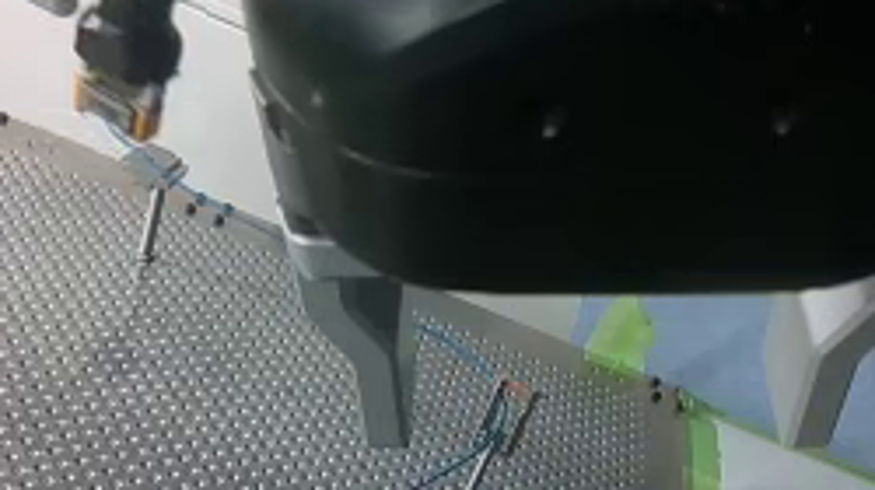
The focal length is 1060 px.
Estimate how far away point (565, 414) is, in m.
1.058
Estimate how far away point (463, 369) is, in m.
1.054
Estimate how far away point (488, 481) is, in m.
0.923
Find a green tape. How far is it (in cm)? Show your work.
Location: (621, 344)
Opposite edges: (599, 325), (652, 344)
Size in pixels = √((652 - 599)² + (344 - 325)²) = 56 px
True size ≈ 6.5 cm
Distance = focal length · true size / size in pixels = 1060 · 6.5 / 56 = 123.0 cm
